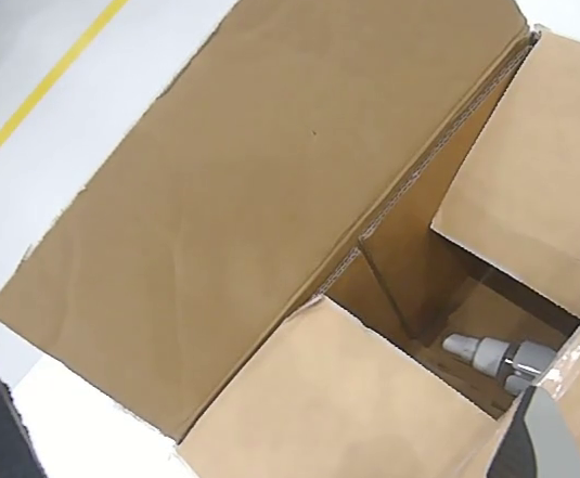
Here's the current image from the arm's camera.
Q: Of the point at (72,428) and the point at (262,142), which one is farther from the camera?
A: point at (72,428)
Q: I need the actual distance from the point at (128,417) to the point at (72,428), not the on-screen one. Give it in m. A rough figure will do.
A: 0.07
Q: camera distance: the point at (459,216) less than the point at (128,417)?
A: Yes
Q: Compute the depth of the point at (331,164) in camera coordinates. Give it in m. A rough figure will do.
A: 0.30
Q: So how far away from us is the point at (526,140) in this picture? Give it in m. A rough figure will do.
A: 0.31
